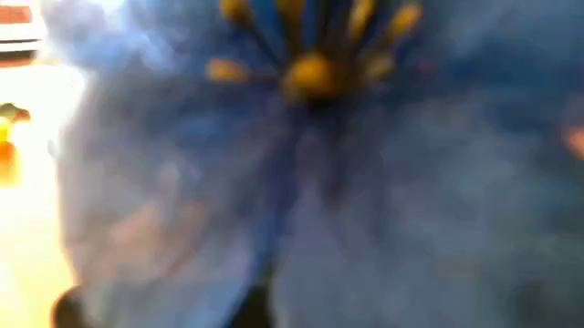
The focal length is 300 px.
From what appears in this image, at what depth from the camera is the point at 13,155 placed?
14.78 inches

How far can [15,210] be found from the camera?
0.320m

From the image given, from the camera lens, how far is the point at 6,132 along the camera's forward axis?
39.8cm

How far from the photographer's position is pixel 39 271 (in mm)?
280

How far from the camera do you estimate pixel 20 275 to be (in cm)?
27.4

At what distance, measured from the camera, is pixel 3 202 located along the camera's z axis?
32.3 centimetres

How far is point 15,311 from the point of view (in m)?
0.253

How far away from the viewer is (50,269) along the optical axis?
284 mm
